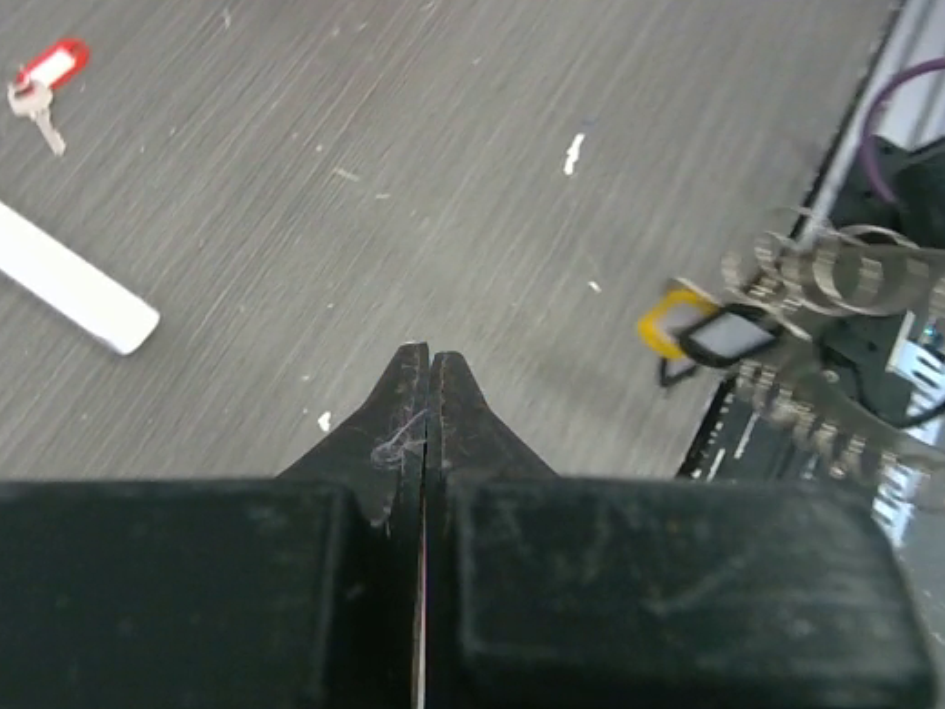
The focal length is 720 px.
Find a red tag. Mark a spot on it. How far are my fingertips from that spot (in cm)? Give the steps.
Where the fingertips would meet: pixel (423, 362), depth: about 14.9 cm
Red tag: pixel (64, 59), depth: about 44.5 cm
Ahead = object depth - fingertip depth = 44.5 - 14.9 = 29.6 cm
Right of the fingertips: about -23.1 cm
Down from the fingertips: about -15.7 cm
Distance = sqrt(ahead^2 + right^2 + down^2) = sqrt(29.6^2 + (-23.1)^2 + (-15.7)^2) = 40.7 cm
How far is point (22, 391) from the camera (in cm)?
38.8
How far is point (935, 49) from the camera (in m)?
0.532
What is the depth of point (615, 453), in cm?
41.7
